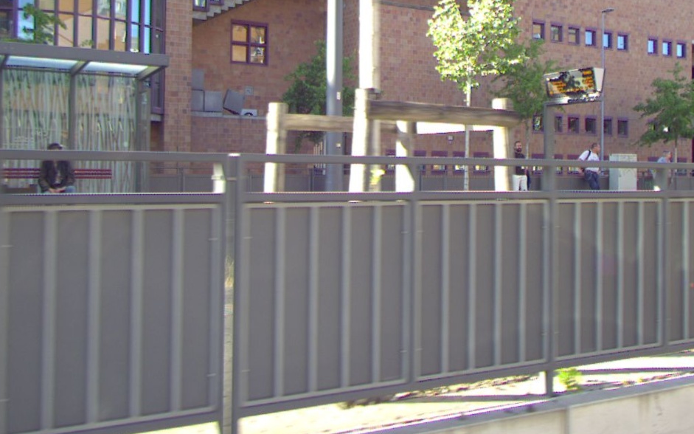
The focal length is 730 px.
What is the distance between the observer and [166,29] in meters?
26.6

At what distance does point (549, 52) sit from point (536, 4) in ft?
7.84

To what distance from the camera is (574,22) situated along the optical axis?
36680 mm

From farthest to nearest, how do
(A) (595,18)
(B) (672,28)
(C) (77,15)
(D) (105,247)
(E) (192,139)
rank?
1. (B) (672,28)
2. (A) (595,18)
3. (E) (192,139)
4. (C) (77,15)
5. (D) (105,247)

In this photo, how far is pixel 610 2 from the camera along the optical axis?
124 feet

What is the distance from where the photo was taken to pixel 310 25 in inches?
1313

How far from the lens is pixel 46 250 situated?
10490 mm

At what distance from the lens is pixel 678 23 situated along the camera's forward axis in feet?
133

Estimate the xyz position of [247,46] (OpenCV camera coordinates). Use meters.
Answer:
(-5.00, -8.23, 35.82)

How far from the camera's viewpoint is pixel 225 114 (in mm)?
28934

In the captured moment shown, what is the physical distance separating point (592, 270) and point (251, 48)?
3082cm

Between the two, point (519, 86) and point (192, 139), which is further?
point (519, 86)

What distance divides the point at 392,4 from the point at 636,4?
52.0 ft

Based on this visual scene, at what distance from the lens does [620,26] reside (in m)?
38.3

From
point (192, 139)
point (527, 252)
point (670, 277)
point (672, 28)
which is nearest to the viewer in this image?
point (527, 252)

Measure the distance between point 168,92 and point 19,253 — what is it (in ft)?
57.5

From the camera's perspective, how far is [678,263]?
3515mm

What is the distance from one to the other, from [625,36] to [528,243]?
3942cm

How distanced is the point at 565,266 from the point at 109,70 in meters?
11.9

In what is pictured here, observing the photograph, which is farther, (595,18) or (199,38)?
(595,18)

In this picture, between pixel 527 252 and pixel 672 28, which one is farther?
pixel 672 28

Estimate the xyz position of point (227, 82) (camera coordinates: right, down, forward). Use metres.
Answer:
(-5.28, -5.72, 31.60)

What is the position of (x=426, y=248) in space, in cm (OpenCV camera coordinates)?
(30, 11, 280)
